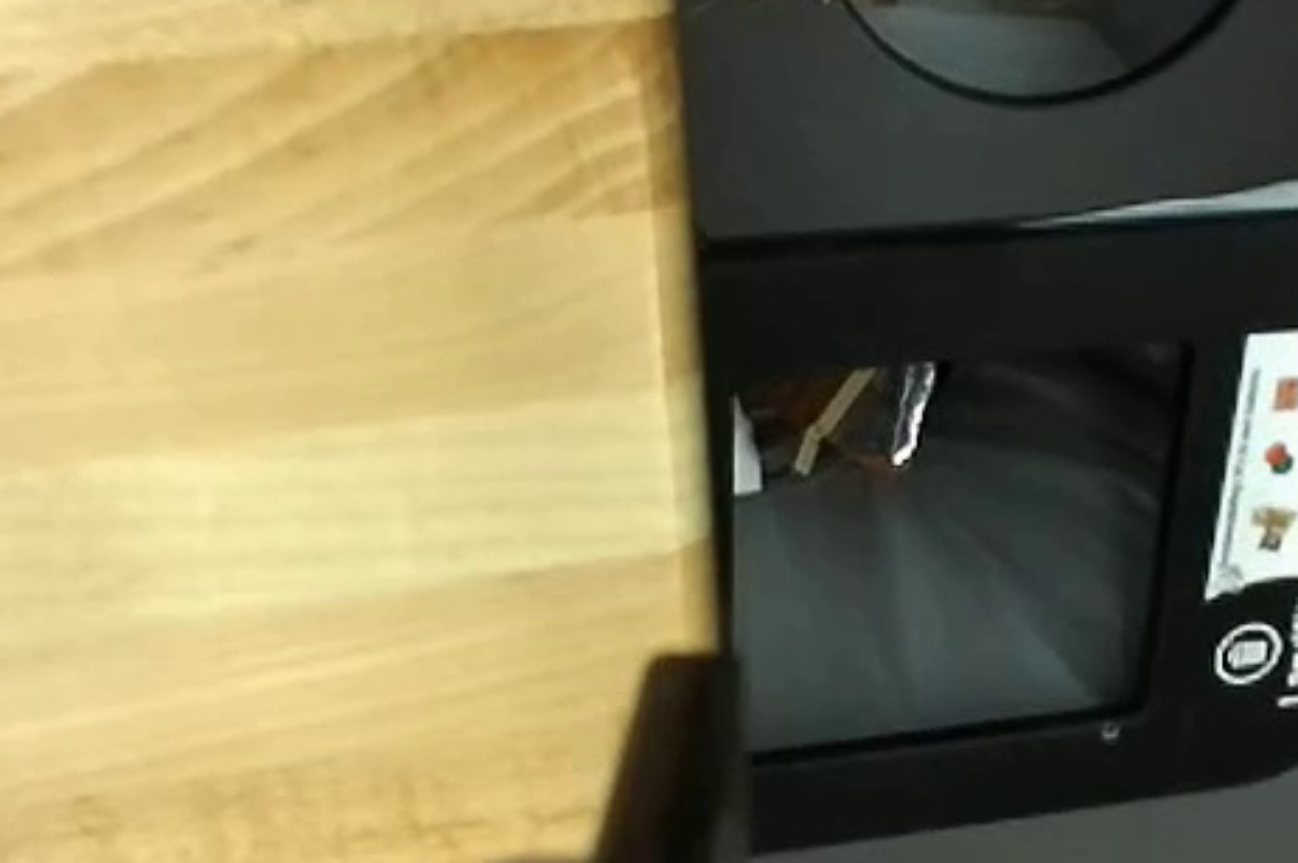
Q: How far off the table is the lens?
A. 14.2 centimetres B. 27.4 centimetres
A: B. 27.4 centimetres
